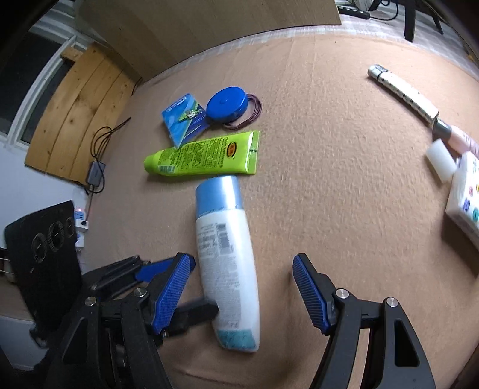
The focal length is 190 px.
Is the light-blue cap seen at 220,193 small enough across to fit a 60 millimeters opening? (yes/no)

Yes

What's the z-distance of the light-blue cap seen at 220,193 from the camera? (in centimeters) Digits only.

14.0

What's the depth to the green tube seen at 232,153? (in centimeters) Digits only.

17.0

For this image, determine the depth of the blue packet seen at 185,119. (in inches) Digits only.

8.6

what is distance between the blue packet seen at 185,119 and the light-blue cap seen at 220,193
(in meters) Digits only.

0.145

